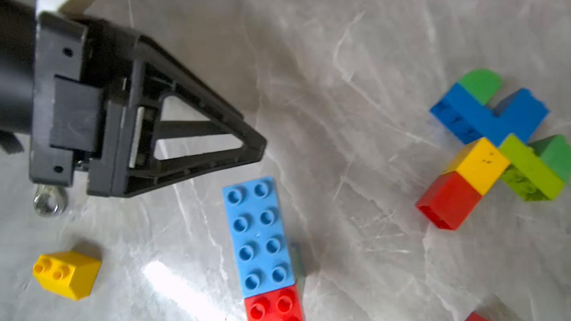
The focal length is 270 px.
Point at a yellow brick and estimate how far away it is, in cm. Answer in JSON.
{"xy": [481, 164], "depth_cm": 23.8}
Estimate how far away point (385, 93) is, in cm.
27.4
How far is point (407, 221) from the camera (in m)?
0.264
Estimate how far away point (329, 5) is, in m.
0.280
